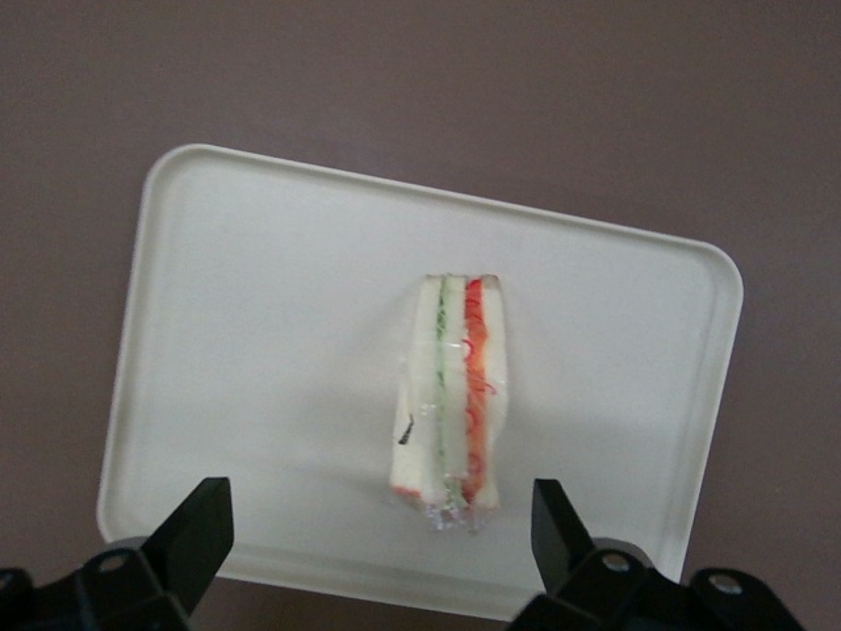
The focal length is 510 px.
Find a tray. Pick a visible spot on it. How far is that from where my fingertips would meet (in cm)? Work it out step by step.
Where the fingertips would meet: pixel (386, 485), depth ≈ 16.3 cm
Tray: pixel (279, 270), depth ≈ 31.7 cm
Forward = object depth − fingertip depth = 31.7 − 16.3 = 15.4 cm
Right of the fingertips ≈ -7.8 cm
Down from the fingertips ≈ -8.5 cm
Distance = √(forward² + right² + down²) = √(15.4² + (-7.8)² + (-8.5)²) = 19.2 cm
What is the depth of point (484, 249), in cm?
32.0
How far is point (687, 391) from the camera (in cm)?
32.9
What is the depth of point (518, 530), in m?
0.332
